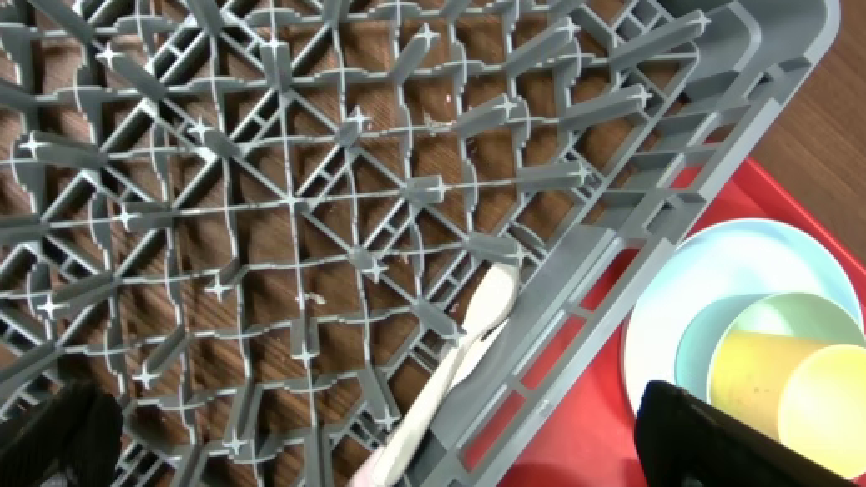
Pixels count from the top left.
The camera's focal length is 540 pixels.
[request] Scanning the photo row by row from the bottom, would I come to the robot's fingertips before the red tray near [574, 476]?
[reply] No.
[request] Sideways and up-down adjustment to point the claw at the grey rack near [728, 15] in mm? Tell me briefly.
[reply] You'd go 214 millimetres right and 39 millimetres up.
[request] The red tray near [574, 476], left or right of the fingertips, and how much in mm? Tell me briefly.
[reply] 137 millimetres right, approximately.
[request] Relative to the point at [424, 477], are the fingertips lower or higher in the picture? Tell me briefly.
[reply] The fingertips are higher in the picture.
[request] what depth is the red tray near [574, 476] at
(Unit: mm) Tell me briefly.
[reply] Somewhere near 375 millimetres.
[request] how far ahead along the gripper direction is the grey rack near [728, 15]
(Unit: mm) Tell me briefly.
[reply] Approximately 280 millimetres.
